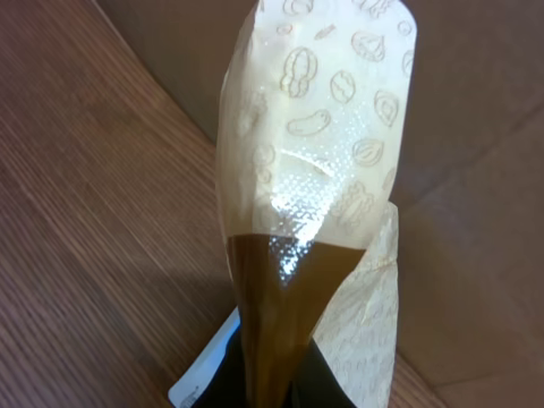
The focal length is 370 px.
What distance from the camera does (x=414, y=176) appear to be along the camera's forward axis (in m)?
0.252

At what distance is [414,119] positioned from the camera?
234mm

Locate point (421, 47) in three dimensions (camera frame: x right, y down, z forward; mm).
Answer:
(88, -92, 212)

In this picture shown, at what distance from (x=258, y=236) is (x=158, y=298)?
23.9cm

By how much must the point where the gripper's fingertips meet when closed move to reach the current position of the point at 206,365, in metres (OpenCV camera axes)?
(-0.041, 0.059, 0.119)

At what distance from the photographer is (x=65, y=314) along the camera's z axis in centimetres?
25.3

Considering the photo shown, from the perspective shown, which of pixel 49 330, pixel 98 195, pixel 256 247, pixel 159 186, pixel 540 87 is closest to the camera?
pixel 256 247

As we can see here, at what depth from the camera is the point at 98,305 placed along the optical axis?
26.4 centimetres

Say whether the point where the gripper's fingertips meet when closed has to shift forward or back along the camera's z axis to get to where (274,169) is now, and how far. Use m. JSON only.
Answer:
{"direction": "back", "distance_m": 0.025}

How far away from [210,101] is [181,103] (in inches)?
1.64

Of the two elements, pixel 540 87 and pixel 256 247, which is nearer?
pixel 256 247

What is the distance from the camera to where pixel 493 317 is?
0.846ft

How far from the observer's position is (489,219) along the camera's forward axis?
0.751 feet

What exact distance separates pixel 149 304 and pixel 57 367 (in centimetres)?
6.7

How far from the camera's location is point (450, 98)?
21.3 centimetres

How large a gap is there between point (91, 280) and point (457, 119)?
0.887ft

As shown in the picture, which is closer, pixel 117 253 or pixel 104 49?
pixel 117 253

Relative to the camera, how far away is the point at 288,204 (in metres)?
0.068

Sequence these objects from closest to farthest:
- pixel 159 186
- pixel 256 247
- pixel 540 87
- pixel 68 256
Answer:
pixel 256 247, pixel 540 87, pixel 68 256, pixel 159 186

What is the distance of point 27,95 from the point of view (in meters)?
0.329

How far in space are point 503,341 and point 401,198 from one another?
12.8 cm

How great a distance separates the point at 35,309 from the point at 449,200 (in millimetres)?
286

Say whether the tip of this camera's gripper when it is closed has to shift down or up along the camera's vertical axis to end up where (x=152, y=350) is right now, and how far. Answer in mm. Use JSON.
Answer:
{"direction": "down", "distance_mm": 69}

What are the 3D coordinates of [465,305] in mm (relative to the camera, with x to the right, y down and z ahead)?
(145, 76, 269)

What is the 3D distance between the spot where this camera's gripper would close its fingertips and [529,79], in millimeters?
185

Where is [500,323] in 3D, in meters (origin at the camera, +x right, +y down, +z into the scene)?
(0.164, 0.086, 0.256)
